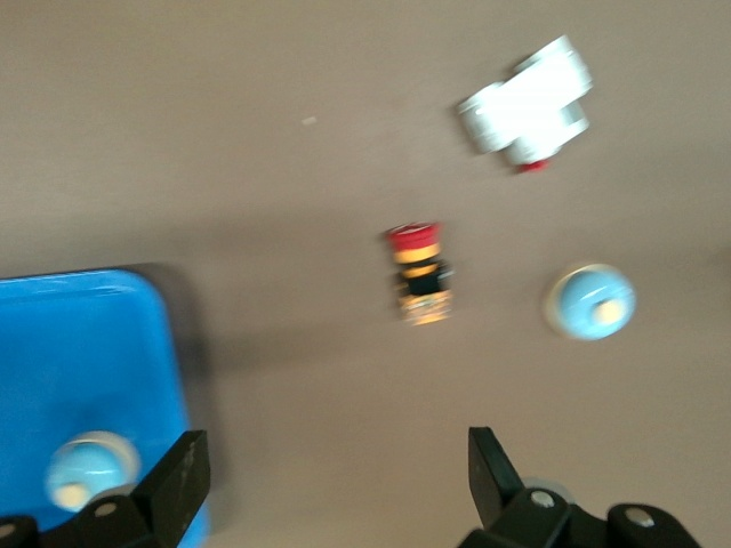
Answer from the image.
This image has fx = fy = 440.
Operator: Any idea how far the spot at pixel x=59, y=420 is from the blue bell located at x=592, y=304 (cm)?
Robot: 46.1 centimetres
Operator: Of the spot at pixel x=579, y=520 and the blue bell located at x=592, y=304, which one is farther from the camera?
Robot: the blue bell located at x=592, y=304
Operator: Estimate the camera's range to the spot at pixel x=59, y=420. In cm, please.
Robot: 38.1 centimetres
Operator: From the camera's point of view, which is nearer: the spot at pixel x=531, y=153 or the spot at pixel x=266, y=368?
Robot: the spot at pixel x=531, y=153
Operator: Is the spot at pixel x=14, y=255 less than 20 centimetres away from where the picture was taken? (yes/no)
Robot: no
Operator: Find the distance between the spot at pixel x=302, y=227 and the camera. In cm, please.
Robot: 36.0 centimetres
